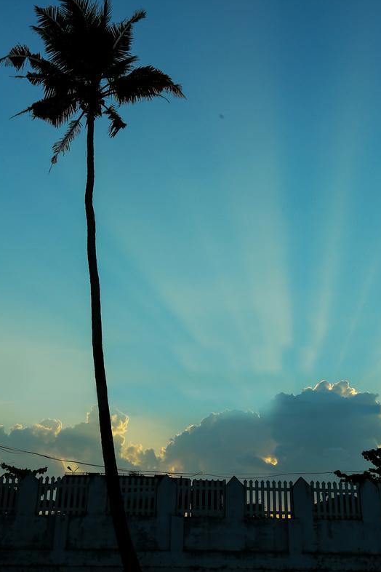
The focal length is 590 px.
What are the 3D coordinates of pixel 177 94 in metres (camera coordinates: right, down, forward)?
(-0.45, -6.84, 21.08)

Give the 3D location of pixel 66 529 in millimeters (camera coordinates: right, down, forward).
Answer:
(-4220, 8281, 19872)

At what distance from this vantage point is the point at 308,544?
787 inches

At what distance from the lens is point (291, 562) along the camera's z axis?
19786mm

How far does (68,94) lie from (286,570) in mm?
17865

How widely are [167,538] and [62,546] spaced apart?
3.53m

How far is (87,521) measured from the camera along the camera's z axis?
65.7 feet

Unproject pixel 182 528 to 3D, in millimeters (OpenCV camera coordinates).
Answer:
(-286, 8294, 19916)

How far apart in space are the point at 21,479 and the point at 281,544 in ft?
30.5

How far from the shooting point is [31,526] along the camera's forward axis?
1995cm

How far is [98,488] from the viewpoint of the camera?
20.4m

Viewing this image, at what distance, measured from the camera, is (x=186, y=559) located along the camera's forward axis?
64.5 ft

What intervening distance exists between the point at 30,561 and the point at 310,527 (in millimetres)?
9604

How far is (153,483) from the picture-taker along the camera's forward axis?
20.6 metres

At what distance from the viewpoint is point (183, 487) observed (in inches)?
805

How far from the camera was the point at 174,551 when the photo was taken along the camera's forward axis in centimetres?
1972

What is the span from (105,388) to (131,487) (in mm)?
4785

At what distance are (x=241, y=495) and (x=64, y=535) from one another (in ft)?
20.4
